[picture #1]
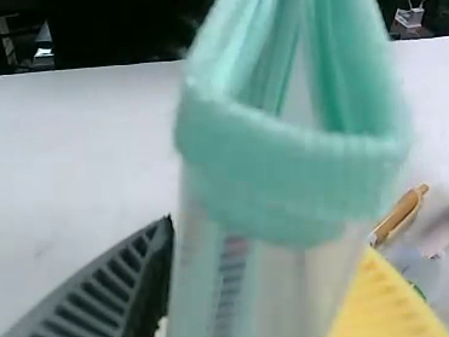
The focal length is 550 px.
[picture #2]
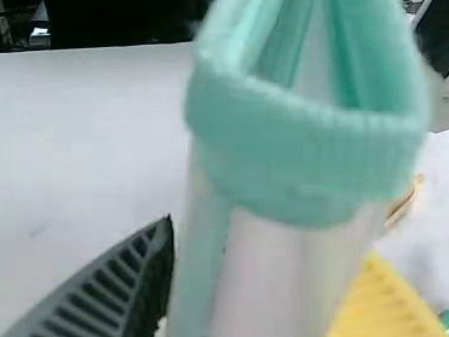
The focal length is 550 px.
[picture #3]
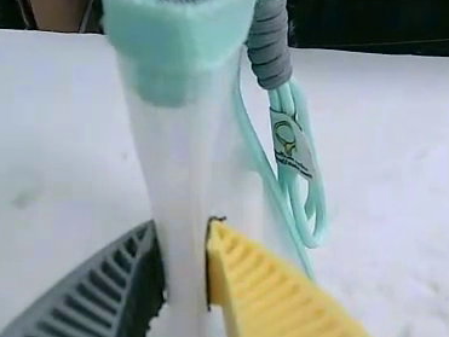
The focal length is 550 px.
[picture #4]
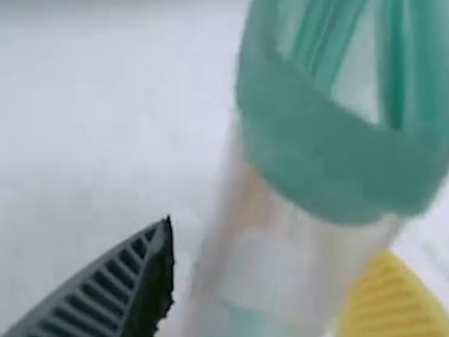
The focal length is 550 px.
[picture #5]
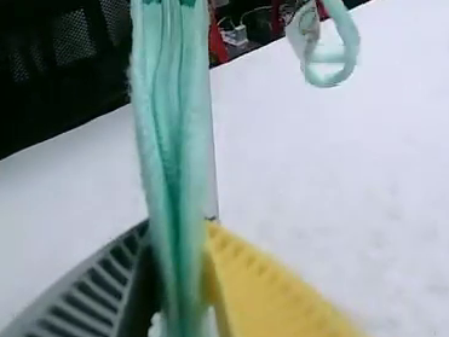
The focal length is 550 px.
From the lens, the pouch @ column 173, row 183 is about one hundred fifty-two millimetres away.
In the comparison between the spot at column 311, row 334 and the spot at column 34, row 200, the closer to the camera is the spot at column 311, row 334.
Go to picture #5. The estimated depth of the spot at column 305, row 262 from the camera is three hundred fifty-three millimetres.
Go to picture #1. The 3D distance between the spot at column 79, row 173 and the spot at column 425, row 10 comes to two thousand fifty millimetres.
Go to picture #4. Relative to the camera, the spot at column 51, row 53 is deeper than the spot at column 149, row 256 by two hundred eighty-eight millimetres.
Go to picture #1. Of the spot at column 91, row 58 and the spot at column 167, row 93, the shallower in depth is the spot at column 167, row 93.
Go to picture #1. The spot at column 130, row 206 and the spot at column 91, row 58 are three hundred sixty-five millimetres apart.
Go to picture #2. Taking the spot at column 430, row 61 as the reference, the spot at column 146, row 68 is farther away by two hundred twenty-four millimetres.
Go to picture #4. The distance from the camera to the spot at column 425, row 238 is three hundred thirteen millimetres.
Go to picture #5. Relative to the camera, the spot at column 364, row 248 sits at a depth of three hundred fifty-five millimetres.
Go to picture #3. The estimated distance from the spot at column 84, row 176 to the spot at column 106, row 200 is twenty-seven millimetres.
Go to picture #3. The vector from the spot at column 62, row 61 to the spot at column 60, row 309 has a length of three hundred eighty-seven millimetres.
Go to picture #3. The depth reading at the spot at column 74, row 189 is three hundred fifty-one millimetres.
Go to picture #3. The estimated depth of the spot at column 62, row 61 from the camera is four hundred fifty-five millimetres.
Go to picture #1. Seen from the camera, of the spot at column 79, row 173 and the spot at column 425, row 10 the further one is the spot at column 425, row 10.
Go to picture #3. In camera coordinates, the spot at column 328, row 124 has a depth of four hundred sixteen millimetres.
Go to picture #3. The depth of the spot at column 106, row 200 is three hundred forty-five millimetres.
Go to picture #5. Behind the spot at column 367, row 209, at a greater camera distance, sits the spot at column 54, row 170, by ninety-four millimetres.
